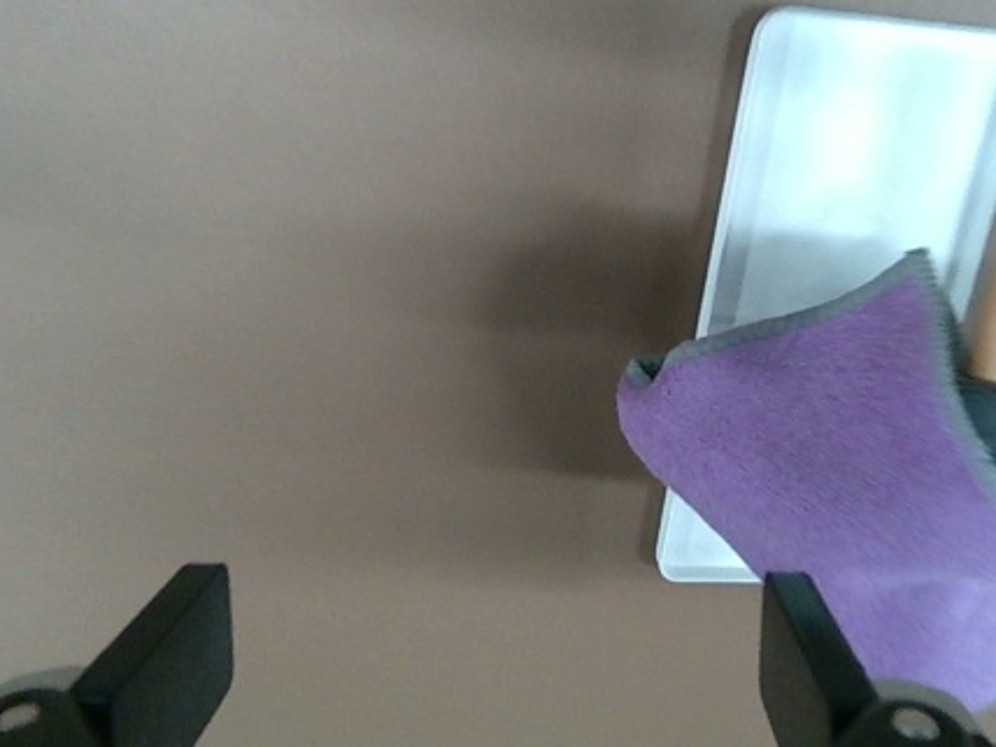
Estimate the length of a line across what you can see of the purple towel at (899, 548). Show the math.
True size ≈ 12.8 cm
Endpoints: (762, 324), (992, 701)
Apparent size = √((992 - 762)² + (701 - 324)²) = 442 px
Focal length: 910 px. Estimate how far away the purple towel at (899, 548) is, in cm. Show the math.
Depth = focal length × true size / apparent size = 910 × 12.8 / 442 = 26.4 cm
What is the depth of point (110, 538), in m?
0.355
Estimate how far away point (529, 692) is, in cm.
41.4
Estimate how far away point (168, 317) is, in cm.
32.4
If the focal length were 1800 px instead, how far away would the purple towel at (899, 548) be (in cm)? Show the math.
Depth = focal length × true size / apparent size = 1800 × 12.8 / 442 = 52.1 cm
